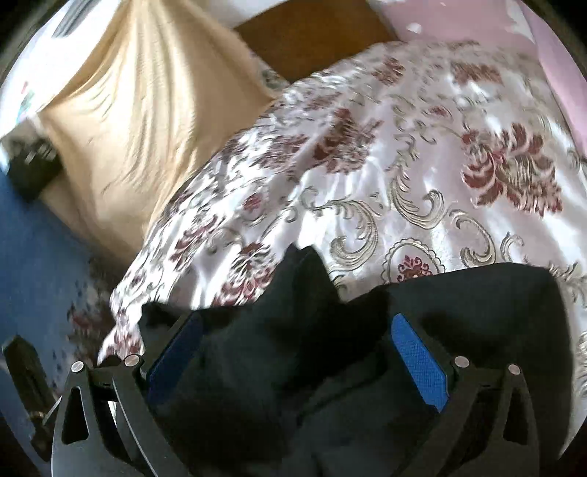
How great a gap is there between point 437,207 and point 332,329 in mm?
166

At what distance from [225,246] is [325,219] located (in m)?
0.156

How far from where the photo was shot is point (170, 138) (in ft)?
2.372

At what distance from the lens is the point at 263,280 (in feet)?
0.857

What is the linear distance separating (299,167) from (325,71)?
786 millimetres

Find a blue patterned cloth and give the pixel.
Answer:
(40, 257)

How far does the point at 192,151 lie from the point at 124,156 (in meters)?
0.376

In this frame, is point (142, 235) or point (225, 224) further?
point (142, 235)

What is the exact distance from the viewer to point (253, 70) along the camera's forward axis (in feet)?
2.763

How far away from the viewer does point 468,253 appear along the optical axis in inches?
5.99

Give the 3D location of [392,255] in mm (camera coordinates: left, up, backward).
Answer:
(-90, -7, -194)

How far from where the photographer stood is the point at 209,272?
31.8 cm

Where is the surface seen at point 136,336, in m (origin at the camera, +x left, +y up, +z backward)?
(0.290, -0.162, -0.317)

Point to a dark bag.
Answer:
(33,169)

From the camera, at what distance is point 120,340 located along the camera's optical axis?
31.6cm

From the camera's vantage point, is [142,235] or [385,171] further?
[142,235]

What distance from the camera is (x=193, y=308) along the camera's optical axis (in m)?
0.302

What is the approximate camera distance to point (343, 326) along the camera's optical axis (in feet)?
0.416

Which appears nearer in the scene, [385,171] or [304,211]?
[385,171]
